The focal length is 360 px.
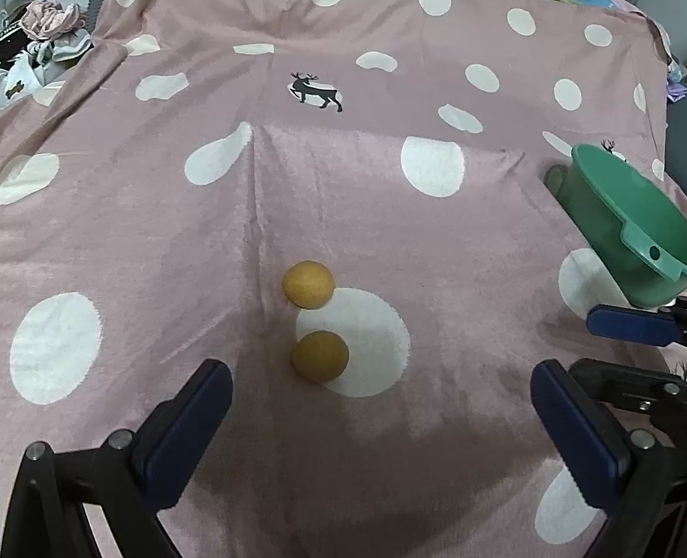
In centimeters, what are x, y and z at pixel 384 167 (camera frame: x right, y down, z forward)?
(3.5, -9.7, 29.9)

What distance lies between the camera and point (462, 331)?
22.1 centimetres

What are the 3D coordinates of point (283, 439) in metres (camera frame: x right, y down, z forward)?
(-0.027, 0.069, 0.143)

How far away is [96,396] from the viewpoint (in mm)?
144

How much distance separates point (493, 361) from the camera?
0.687 feet

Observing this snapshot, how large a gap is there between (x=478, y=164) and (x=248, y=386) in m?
0.298

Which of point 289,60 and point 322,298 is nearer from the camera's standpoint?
point 322,298

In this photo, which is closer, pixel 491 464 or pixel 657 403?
pixel 657 403

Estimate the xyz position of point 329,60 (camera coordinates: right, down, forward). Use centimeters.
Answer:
(-3.1, -33.9, 48.5)

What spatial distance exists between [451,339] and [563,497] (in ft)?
0.397

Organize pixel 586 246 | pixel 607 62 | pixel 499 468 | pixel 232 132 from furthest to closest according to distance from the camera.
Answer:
pixel 607 62 > pixel 232 132 > pixel 586 246 > pixel 499 468

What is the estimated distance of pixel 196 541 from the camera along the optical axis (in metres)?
0.107

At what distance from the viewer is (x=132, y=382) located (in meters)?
0.147

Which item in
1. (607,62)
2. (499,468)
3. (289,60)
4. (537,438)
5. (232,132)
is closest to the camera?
(499,468)

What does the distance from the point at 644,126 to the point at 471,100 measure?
459 millimetres

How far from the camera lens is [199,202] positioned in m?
0.241

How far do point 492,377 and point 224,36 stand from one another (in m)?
0.593

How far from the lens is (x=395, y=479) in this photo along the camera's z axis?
5.57 inches

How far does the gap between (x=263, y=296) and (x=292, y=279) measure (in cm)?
2.0

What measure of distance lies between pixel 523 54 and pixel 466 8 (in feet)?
0.489

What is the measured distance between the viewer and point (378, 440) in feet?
0.541

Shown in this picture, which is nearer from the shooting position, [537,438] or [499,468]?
[499,468]

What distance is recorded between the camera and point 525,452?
14.7cm
